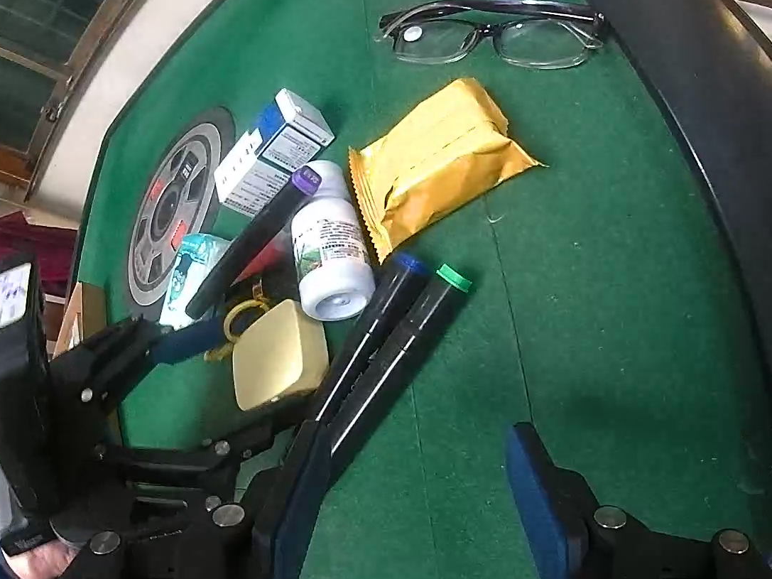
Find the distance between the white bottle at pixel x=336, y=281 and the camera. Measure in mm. Approx. 183 mm
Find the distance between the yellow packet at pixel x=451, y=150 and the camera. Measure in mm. Approx. 166 mm
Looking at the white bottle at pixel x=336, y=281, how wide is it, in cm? Approx. 3.4 cm
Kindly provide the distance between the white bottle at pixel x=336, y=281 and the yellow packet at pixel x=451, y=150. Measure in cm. Approx. 7.2 cm
